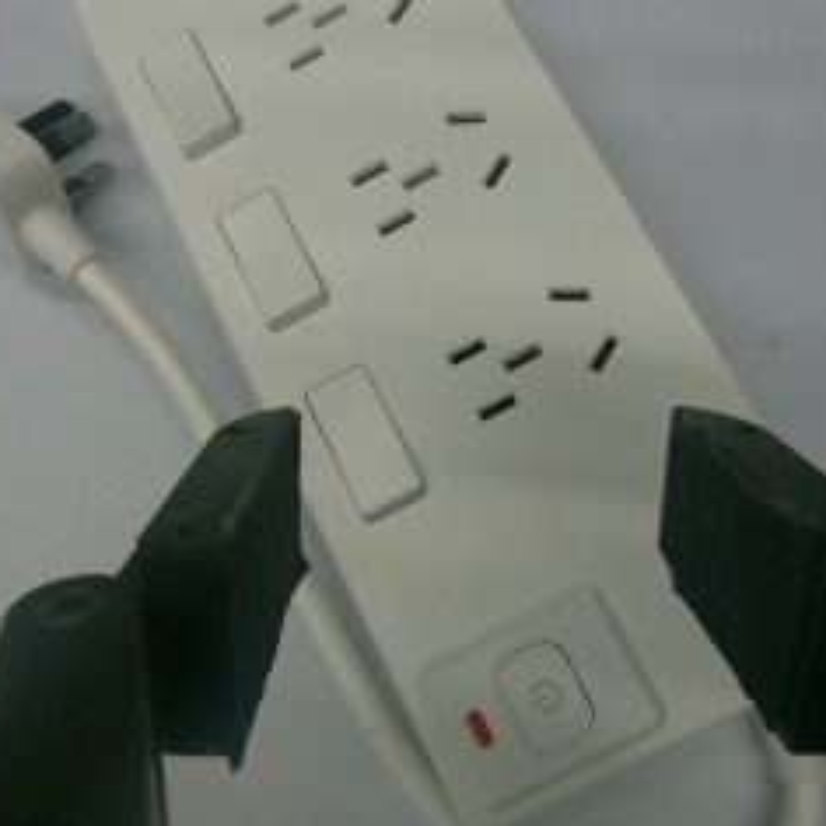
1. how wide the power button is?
Roughly 1.3 cm
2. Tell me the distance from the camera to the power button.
Roughly 13.8 cm
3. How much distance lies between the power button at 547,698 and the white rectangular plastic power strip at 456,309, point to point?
Roughly 7.6 cm
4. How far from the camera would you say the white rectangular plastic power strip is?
Roughly 15.3 cm
